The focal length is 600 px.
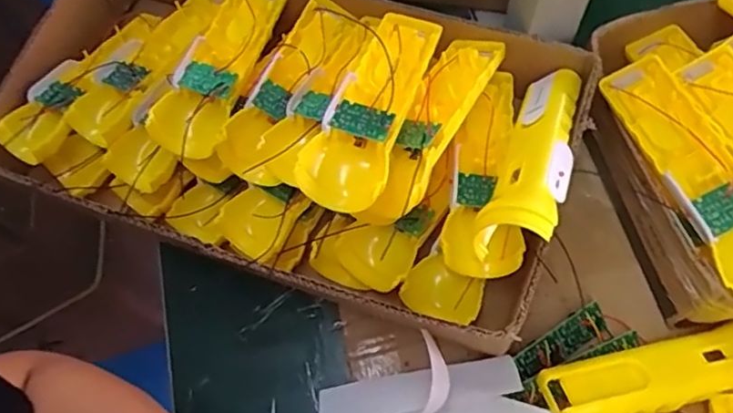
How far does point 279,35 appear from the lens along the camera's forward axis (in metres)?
0.466

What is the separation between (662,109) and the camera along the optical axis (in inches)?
15.37

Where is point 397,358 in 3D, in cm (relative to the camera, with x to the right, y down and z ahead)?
(2.2, 10.6, 42.3)

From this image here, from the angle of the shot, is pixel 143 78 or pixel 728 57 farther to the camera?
pixel 143 78

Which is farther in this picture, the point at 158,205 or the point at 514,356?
the point at 158,205

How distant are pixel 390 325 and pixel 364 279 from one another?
45 mm

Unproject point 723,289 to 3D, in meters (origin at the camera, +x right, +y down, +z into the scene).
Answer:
(0.209, 0.048, 0.349)

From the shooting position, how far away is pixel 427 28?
41.5 centimetres

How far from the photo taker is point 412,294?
41.0 cm

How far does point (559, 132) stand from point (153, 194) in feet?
0.959

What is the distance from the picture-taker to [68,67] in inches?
18.25

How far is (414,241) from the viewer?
1.347 feet

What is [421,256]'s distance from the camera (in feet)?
1.351

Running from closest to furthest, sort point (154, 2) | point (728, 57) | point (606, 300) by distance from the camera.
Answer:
point (728, 57) → point (606, 300) → point (154, 2)

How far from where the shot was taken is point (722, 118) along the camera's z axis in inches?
14.95

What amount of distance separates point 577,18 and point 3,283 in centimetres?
72.8

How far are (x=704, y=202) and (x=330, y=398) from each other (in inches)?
10.63

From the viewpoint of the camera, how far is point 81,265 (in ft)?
2.602

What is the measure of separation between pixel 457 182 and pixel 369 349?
134mm

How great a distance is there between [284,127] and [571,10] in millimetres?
210

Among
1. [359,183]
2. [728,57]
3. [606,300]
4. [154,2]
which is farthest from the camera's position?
[154,2]

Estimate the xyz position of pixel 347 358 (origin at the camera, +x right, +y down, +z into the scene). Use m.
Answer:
(-0.013, 0.107, 0.430)

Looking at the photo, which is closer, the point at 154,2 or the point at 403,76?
the point at 403,76
